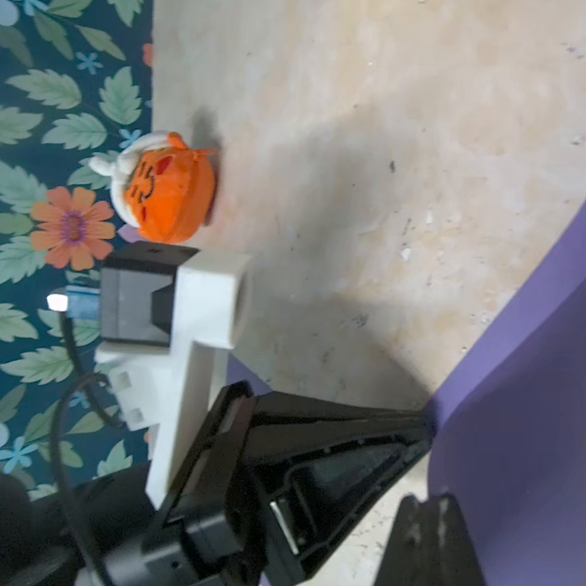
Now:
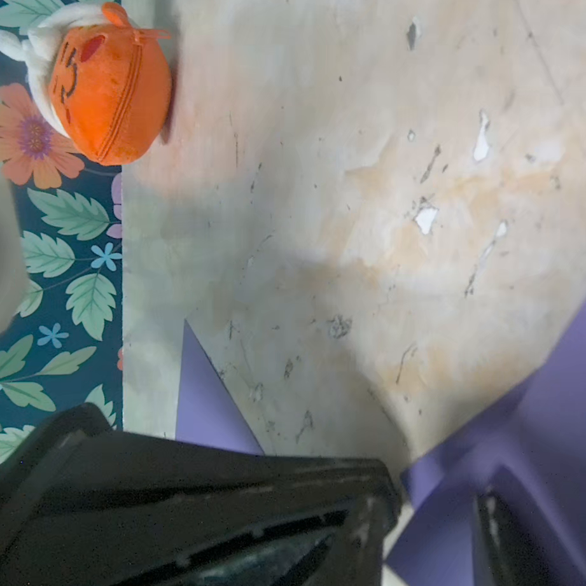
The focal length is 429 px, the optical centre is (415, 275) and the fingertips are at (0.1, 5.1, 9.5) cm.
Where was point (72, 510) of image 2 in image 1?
[271, 423]
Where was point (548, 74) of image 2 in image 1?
[453, 186]
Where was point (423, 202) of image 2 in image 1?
[404, 245]
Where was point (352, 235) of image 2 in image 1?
[365, 267]
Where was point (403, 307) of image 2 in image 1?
[396, 299]
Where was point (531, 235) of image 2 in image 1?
[453, 253]
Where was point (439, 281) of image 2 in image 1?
[414, 282]
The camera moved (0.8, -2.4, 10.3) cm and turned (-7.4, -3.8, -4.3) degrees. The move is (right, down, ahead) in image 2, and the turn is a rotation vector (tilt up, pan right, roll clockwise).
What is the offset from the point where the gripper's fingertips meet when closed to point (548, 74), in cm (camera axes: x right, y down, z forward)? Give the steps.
Same point in image 1: (453, 186)
Lens distortion: small
Corrected for the turn = (453, 186) rotated by (7.4, 3.8, 4.3) degrees = (493, 130)
Disparity in y = 130 - 74 = 56 px
Pixels from centre = 130 - 275 = -145 px
Depth = (focal length * move down - pixels from centre * move ahead) / disparity = (429 * (-2.4) - (-145) * 10.3) / 56 = (-1029.6 - (-1493.5)) / 56 = 463.9 / 56 = 8.3 cm
Right of the camera ~ 2.5 cm
Down from the camera ~ -3.6 cm
Offset = (right, down, depth) - fingertips = (2.5, -3.6, 8.3) - (0.1, 5.1, 9.5) = (2.4, -8.7, -1.2) cm
Between the fingers? no
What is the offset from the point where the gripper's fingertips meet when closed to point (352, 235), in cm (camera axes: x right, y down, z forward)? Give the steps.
Same point in image 1: (365, 267)
Lens distortion: small
Corrected for the turn = (365, 267) rotated by (7.4, 3.8, 4.3) degrees = (396, 209)
Disparity in x = 396 - 352 = 44 px
Pixels from centre = 396 - 415 = -19 px
Depth = (focal length * move right - pixels from centre * move ahead) / disparity = (429 * 0.8 - (-19) * 10.3) / 44 = (343.2 - (-195.7)) / 44 = 538.9 / 44 = 12.2 cm
Right of the camera = (x - centre x) * depth / focal length = (352 - 415) * 12.2 / 429 = -1.8 cm
Down from the camera = (y - centre y) * depth / focal length = (235 - 275) * 12.2 / 429 = -1.1 cm
Offset = (right, down, depth) - fingertips = (-1.8, -1.1, 12.2) - (0.1, 5.1, 9.5) = (-1.9, -6.2, 2.7) cm
Between the fingers? no
